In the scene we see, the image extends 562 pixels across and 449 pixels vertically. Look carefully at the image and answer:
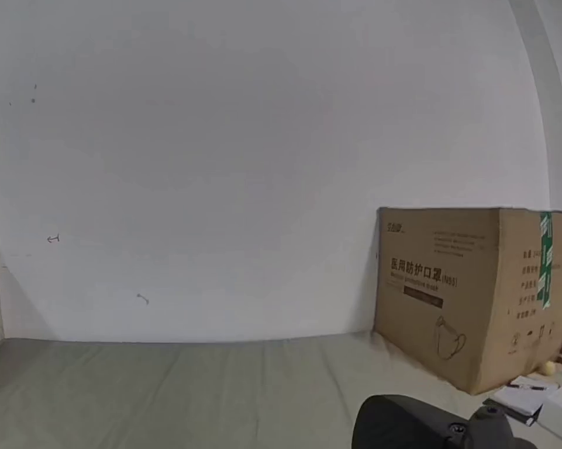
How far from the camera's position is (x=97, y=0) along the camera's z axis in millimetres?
999

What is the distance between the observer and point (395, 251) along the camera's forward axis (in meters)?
1.244

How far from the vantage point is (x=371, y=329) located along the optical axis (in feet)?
4.448

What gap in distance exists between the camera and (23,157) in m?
0.936

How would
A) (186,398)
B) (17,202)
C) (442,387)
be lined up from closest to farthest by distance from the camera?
(186,398), (442,387), (17,202)

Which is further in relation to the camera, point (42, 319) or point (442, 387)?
point (42, 319)

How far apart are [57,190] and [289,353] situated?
1.006m

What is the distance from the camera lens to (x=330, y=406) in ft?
2.461

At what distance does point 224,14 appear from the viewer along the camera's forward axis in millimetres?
1150

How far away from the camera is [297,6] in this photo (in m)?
1.239

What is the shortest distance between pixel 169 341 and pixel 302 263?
571 millimetres

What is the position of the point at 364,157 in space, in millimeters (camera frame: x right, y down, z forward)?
(344, -263, 1321)

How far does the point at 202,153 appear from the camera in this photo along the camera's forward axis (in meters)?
1.136

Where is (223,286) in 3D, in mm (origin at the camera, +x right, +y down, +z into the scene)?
(-203, 225, 1169)

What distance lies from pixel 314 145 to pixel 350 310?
25.78 inches

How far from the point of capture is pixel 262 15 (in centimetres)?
119.6

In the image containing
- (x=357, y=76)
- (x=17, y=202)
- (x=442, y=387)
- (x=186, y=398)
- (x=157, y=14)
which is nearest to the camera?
(x=186, y=398)

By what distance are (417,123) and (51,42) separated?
1554 mm

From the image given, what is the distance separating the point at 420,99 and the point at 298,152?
0.674 m

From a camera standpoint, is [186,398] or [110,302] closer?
[186,398]

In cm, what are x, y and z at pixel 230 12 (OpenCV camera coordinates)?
(-14.2, -84.7, 115.7)

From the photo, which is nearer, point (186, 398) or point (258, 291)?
point (186, 398)

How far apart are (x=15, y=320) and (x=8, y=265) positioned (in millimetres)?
224
